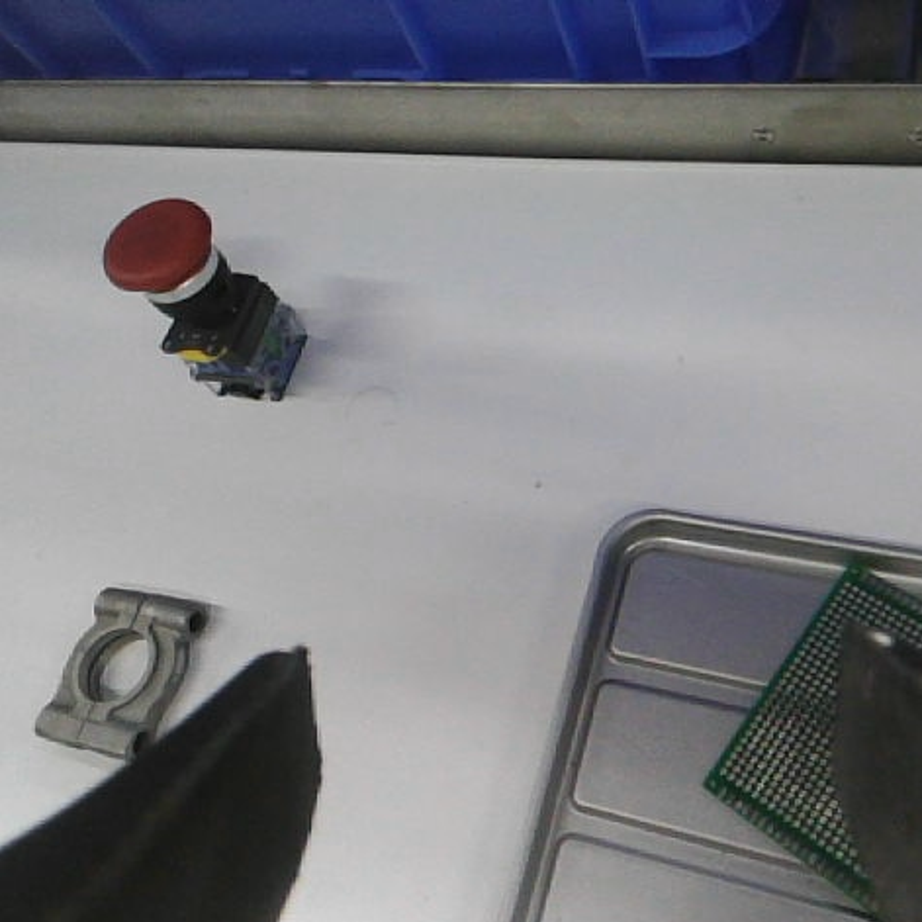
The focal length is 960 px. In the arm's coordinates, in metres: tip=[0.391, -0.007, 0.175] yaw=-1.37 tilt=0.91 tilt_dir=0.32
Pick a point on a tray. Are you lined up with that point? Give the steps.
Tray: at (699, 601)
Where the gripper would land, going straight down: (677, 889)
Error right in the picture ≈ 0.013 m
Error up in the picture ≈ 0.079 m
Picture right, in the arm's axes = (cos(yaw), sin(yaw)) = (cos(-1.37), sin(-1.37)) = (0.199, -0.980)
Picture up, in the arm's axes = (-sin(yaw), cos(yaw)) = (0.980, 0.199)
Move = error right × picture right + error up × picture up = 0.013 × (0.199, -0.980) + 0.079 × (0.980, 0.199) = (0.080, 0.003) m
Target = tip + move = (0.391, -0.007) + (0.080, 0.003) = (0.471, -0.004) m
Length of the move = √(0.080² + 0.003²) = 0.080 m
Lined up (within 0.02 m)? 0.080 ≥ 0.02, so no
